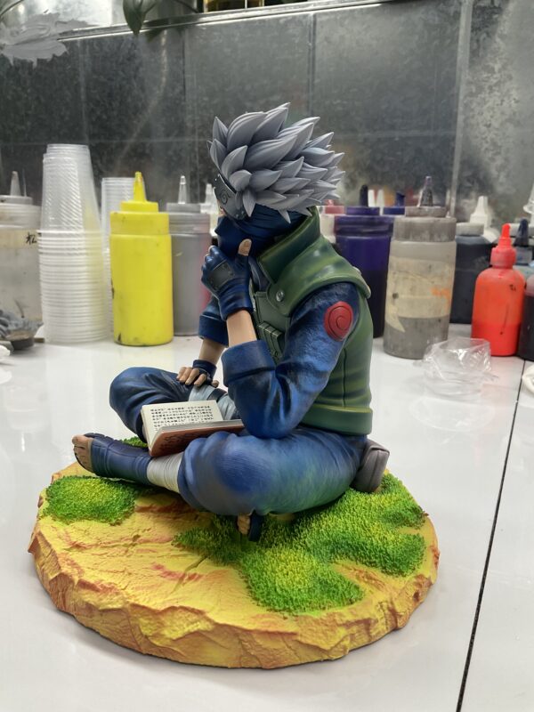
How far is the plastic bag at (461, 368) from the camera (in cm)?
56.2
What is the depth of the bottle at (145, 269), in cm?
73.6
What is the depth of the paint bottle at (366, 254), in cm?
79.0
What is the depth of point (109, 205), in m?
0.771
